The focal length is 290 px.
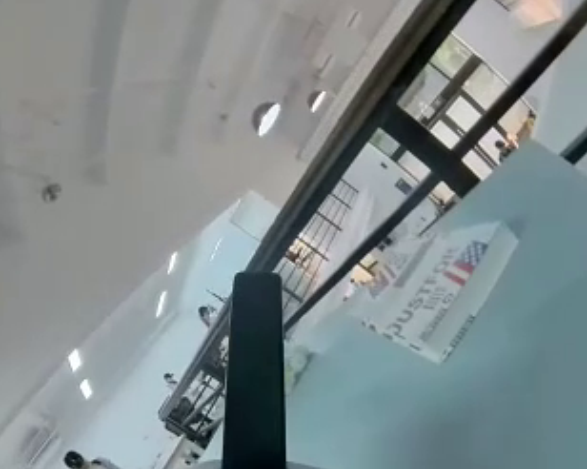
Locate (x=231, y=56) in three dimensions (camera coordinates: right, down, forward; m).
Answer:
(-0.860, -2.754, 4.241)

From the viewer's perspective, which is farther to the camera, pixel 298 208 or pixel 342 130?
pixel 298 208

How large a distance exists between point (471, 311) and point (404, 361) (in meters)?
0.10

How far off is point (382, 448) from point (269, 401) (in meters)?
0.24

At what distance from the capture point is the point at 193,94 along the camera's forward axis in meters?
4.03

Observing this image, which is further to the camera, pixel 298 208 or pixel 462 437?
pixel 298 208

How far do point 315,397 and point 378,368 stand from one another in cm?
16.1

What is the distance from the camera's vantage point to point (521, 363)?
18.5cm

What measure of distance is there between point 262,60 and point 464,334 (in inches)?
218.98

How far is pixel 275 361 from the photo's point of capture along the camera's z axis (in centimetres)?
8.8

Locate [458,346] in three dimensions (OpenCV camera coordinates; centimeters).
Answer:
(17.4, 10.5, 26.5)

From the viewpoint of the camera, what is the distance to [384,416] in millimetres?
274

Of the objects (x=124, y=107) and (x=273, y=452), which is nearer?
(x=273, y=452)

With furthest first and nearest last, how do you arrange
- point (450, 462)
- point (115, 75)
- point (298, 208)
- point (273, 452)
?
point (115, 75), point (298, 208), point (450, 462), point (273, 452)

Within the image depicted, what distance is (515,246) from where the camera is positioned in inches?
11.45

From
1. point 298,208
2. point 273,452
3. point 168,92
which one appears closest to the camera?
point 273,452

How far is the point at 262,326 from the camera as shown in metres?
0.10

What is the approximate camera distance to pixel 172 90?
12.032 ft

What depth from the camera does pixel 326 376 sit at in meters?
0.47

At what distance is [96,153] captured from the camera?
2.96 meters

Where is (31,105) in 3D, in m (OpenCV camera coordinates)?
(-2.333, -1.387, 2.087)

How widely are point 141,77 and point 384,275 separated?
12.580 ft

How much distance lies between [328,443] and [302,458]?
59mm
